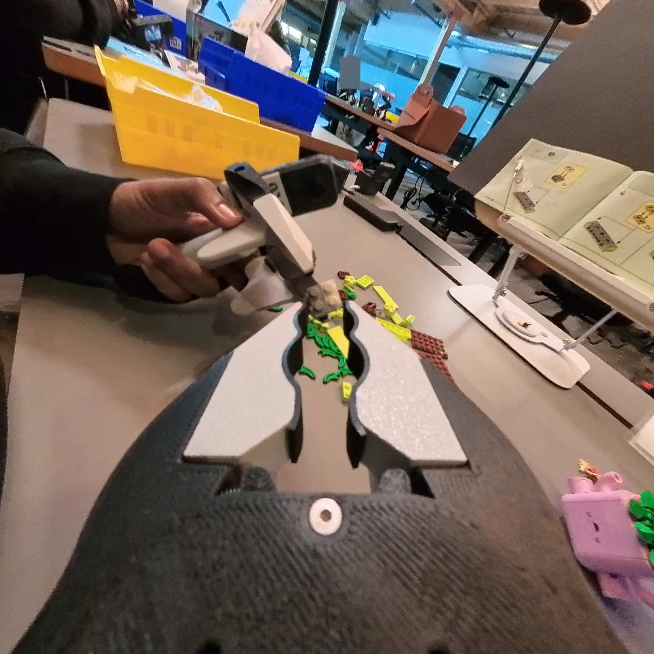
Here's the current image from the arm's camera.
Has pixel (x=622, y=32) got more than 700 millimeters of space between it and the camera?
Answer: No.
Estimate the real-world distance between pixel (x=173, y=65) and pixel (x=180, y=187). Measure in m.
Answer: Around 1.00 meters.
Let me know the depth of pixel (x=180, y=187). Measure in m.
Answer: Pixel (x=180, y=187) sits about 0.18 meters away.
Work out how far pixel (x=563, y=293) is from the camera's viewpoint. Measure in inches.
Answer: Its depth is about 68 inches.
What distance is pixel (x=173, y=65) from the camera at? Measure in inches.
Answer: It's roughly 32 inches from the lens.
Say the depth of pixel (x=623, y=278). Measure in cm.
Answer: I'd say 30 centimeters.
